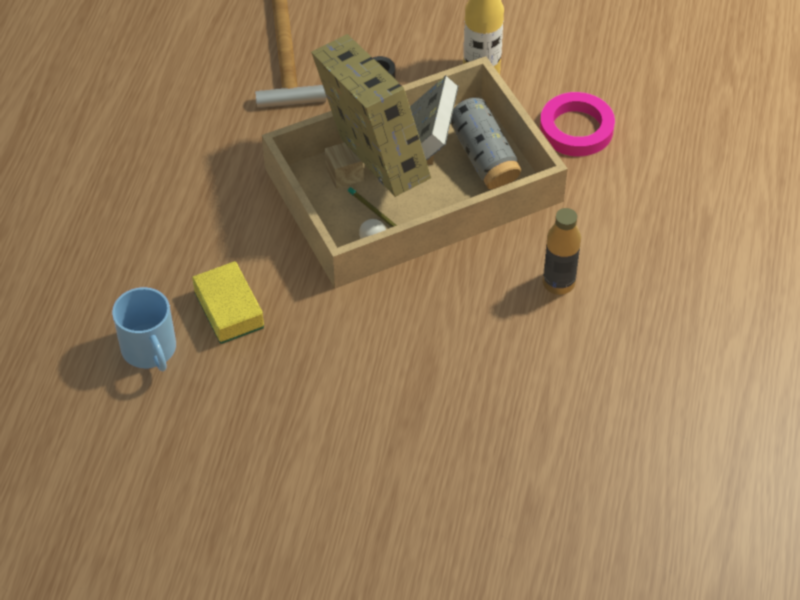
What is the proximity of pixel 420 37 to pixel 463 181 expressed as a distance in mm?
322

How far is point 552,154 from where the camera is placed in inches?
99.96

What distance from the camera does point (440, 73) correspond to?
2.642 m

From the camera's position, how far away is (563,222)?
2.364 metres

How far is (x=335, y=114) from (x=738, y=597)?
36.36 inches

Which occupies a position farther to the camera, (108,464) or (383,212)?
(383,212)

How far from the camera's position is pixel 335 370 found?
239.5 centimetres

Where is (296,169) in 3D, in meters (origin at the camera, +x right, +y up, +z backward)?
(-0.159, 0.200, -2.619)

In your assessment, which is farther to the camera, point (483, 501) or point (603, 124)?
point (603, 124)

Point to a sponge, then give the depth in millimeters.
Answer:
(228, 302), 2420 millimeters

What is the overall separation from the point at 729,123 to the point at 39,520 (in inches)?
48.02

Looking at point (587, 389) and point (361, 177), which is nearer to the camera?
point (587, 389)

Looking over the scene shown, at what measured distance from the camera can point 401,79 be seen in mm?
2739

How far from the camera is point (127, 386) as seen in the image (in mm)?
2380

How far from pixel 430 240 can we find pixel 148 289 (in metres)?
0.420

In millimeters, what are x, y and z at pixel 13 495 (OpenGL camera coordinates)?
(-515, -260, -2274)

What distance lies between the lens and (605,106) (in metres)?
2.668

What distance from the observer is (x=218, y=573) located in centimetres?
220.3
